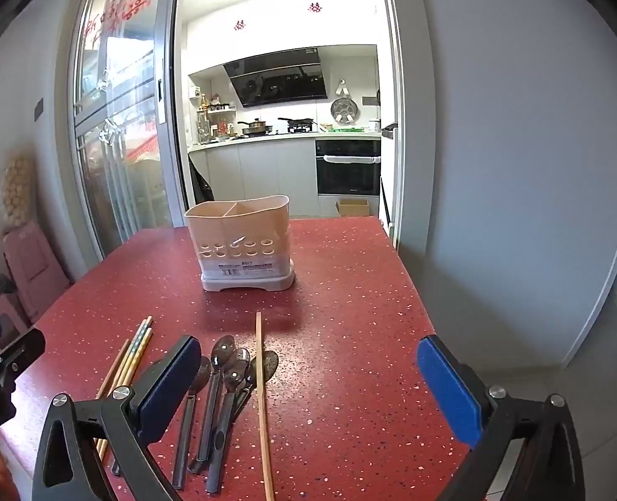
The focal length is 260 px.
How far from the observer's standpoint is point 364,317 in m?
0.33

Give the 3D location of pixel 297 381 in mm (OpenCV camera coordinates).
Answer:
(-11, 135, 241)

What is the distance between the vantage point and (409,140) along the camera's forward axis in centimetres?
45.7

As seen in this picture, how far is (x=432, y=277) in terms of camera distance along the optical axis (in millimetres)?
579

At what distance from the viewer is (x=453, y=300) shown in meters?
0.59

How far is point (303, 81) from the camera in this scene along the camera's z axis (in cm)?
209.9

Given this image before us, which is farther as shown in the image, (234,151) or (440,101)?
(234,151)

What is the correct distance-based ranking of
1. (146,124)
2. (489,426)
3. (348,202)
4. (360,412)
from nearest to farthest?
(489,426) < (360,412) < (146,124) < (348,202)

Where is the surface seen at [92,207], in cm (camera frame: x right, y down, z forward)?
(-102.6, -22.4, 88.9)

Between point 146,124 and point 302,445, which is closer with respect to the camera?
point 302,445

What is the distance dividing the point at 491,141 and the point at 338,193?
1673mm

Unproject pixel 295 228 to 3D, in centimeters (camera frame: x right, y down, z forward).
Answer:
(-3.1, -5.4, 63.5)

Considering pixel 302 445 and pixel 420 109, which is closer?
pixel 302 445

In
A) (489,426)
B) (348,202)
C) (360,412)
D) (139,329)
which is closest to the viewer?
(489,426)

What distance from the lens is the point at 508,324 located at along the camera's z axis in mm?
571

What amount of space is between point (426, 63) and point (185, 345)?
57.7 centimetres

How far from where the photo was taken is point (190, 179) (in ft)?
2.46

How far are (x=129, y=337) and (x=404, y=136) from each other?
23.80 inches

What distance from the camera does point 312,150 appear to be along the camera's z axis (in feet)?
6.39

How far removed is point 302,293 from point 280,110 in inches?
95.53

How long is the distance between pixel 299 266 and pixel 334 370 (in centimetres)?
23.6

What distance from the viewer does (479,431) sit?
0.159ft

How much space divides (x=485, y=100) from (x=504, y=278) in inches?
17.27
